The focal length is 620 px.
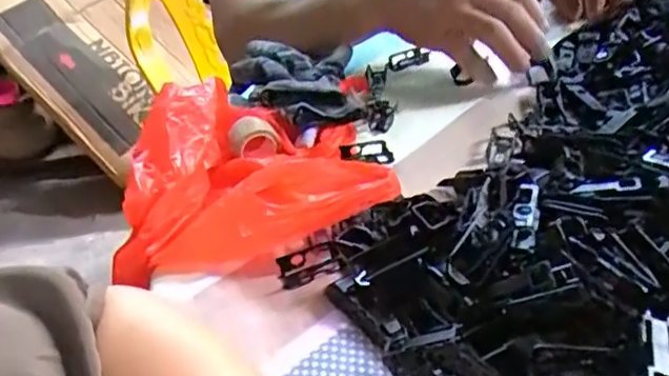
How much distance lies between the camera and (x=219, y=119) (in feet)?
1.579

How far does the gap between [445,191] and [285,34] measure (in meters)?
0.335

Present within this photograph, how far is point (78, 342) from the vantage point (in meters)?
0.247

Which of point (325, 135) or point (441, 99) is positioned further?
point (441, 99)

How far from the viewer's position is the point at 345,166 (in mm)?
417

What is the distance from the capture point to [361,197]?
1.215 feet

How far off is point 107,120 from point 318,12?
1643mm

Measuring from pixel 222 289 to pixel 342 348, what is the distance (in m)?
0.088

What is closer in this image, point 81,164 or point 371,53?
point 371,53

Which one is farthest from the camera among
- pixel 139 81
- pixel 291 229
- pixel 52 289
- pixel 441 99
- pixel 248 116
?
pixel 139 81

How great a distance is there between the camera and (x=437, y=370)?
0.305 m

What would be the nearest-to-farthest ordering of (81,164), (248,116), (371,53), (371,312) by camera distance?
(371,312), (248,116), (371,53), (81,164)

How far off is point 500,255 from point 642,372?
8.6 centimetres

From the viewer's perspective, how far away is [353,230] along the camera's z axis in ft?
1.296

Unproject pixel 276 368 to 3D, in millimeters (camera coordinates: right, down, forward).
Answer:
(-30, 93, 320)

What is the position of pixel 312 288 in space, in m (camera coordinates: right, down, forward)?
(-0.013, 0.059, 0.367)

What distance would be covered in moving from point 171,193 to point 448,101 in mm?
261

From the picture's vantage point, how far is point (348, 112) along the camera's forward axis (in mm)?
514

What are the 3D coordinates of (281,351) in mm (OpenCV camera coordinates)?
(-28, 87, 331)

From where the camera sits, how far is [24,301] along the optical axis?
0.260 m

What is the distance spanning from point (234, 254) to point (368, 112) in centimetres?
19.5

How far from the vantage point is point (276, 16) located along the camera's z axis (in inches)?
26.75
